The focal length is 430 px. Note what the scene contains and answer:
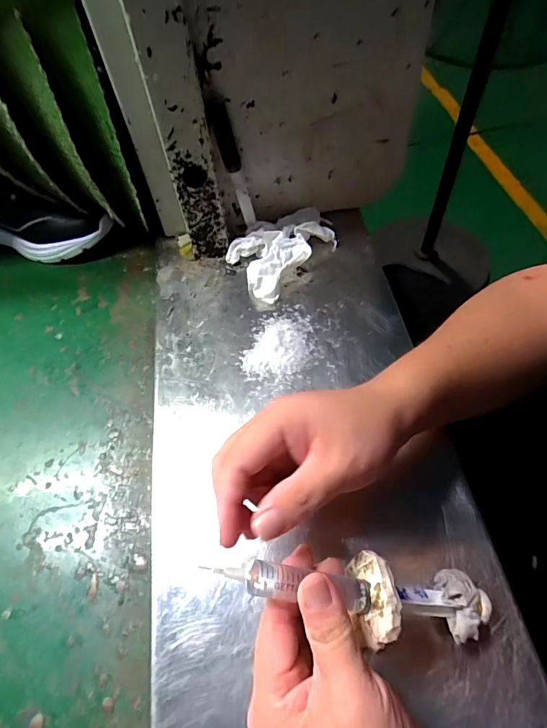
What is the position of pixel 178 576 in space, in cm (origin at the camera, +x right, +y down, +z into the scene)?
(-6.6, 14.7, 29.5)

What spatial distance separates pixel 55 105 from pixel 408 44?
0.294 meters

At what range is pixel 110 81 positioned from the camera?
1.126ft

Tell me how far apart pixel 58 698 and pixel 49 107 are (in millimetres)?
447

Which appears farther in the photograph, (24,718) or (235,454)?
(24,718)

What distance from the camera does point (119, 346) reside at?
43.4 cm

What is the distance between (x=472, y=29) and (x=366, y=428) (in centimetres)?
85.1

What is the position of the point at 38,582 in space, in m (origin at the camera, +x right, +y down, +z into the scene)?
(-0.178, 0.165, 0.322)

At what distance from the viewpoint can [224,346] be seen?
397mm

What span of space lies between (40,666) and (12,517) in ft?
0.374

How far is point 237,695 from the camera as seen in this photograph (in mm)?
255

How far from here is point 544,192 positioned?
1.579 metres

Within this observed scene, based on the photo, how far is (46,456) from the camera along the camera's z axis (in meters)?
0.378

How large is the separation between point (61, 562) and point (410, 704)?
26.1 cm

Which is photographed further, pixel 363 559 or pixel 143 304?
pixel 143 304

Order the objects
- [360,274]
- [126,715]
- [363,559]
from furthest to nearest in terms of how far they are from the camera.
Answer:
[360,274], [126,715], [363,559]

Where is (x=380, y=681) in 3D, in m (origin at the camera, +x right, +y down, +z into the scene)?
(0.049, 0.144, 0.194)

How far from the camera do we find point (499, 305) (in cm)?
30.7

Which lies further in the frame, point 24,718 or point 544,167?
point 544,167

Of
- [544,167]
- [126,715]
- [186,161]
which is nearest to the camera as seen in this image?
[126,715]

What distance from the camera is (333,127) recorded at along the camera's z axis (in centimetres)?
39.8

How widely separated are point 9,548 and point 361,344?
0.336 m

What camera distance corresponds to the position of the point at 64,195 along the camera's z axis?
0.435 meters
